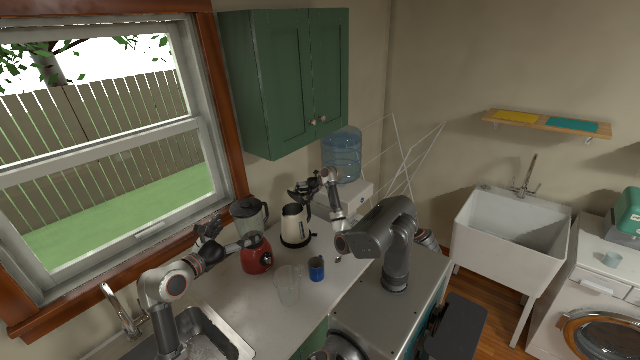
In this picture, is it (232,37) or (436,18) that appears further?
(436,18)

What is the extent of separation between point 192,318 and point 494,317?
2.098 metres

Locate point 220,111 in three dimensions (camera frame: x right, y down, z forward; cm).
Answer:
(-43.5, -29.9, 122.8)

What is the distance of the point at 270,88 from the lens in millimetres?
1151

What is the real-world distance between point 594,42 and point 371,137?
1412 mm

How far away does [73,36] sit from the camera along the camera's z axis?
895mm

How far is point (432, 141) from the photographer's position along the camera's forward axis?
2212 millimetres

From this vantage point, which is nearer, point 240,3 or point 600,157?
point 240,3

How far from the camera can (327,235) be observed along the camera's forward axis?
64.04 inches

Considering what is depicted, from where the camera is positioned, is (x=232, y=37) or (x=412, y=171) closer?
(x=232, y=37)

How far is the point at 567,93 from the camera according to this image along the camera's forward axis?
1.629 metres

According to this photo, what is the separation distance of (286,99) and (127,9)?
610 mm

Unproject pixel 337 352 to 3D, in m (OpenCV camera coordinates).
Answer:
(0.038, 0.378, 0.616)

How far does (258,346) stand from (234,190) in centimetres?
71.5

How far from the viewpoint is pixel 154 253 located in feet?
3.800

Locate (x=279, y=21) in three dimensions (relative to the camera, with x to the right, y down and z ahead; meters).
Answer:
(-0.157, -0.615, 1.090)

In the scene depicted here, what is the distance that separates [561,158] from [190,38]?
217.8 centimetres

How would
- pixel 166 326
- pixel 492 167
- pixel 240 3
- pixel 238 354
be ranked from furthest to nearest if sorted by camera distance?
pixel 492 167 → pixel 240 3 → pixel 238 354 → pixel 166 326

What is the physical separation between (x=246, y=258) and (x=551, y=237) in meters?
1.958

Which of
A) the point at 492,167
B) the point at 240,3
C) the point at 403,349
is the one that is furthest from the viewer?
the point at 492,167

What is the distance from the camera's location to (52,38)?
2.825 feet

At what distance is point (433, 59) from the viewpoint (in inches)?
79.23

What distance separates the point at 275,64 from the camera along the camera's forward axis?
1145 millimetres
